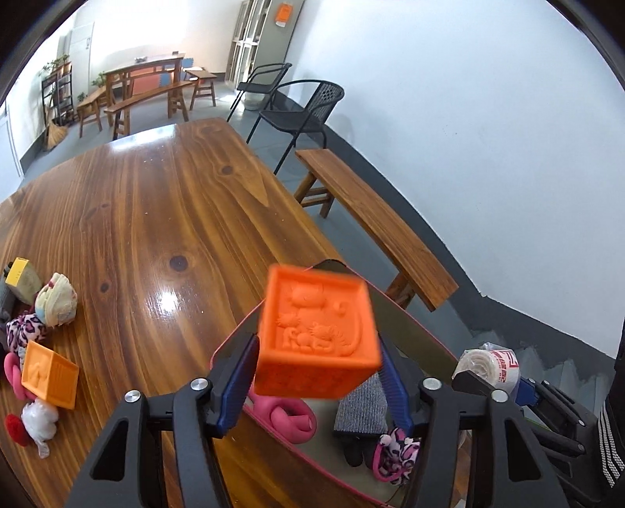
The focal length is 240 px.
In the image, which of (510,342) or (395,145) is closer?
(510,342)

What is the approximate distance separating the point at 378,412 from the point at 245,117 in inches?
111.68

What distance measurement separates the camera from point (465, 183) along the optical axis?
112.3 cm

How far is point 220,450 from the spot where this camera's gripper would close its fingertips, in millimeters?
161

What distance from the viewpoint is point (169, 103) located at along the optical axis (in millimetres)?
1725

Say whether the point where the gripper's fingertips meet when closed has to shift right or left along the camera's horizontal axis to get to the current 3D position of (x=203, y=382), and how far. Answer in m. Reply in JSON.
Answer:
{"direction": "left", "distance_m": 0.039}

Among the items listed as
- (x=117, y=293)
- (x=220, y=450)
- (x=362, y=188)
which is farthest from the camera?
(x=362, y=188)

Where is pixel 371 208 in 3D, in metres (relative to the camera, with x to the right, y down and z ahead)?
(0.236, -0.275, 0.978)

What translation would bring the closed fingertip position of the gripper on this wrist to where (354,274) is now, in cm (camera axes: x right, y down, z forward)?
(4.2, -3.3, 12.9)

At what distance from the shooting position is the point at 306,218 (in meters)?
0.368

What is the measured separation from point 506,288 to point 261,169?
1.427 m

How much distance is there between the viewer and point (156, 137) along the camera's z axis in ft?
1.332

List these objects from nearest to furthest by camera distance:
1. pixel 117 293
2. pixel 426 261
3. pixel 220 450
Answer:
pixel 220 450 → pixel 117 293 → pixel 426 261

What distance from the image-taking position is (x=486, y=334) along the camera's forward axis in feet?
4.004

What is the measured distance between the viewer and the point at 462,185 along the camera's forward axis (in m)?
1.145

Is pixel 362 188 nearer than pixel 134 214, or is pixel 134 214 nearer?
pixel 134 214

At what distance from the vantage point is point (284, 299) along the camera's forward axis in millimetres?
107

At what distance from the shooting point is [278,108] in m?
2.422

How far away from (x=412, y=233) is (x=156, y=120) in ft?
8.767

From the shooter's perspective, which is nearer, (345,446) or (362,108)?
(345,446)

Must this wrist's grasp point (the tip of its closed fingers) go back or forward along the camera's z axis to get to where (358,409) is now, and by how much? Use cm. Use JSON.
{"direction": "forward", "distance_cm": 4.9}

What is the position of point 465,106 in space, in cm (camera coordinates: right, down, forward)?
(86.2, -96.0, 92.0)

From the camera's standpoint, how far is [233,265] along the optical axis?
283mm

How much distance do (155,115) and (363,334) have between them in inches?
121.05

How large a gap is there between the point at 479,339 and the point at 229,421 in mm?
1654

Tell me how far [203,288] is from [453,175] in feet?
4.749

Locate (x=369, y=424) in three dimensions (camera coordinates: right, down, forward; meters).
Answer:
(0.045, 0.128, 0.171)
